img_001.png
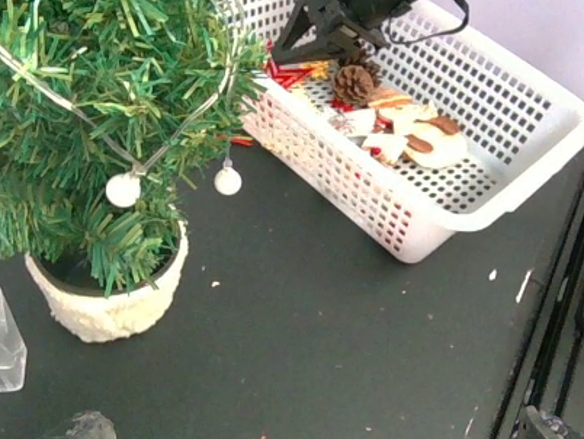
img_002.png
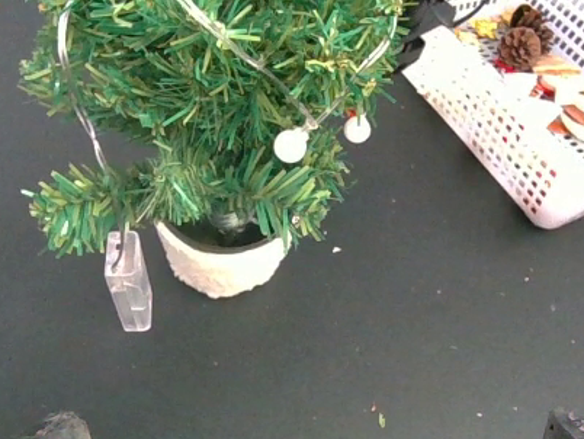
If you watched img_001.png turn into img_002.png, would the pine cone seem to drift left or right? right
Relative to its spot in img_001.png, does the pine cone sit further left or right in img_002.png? right
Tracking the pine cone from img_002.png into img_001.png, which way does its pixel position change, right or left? left
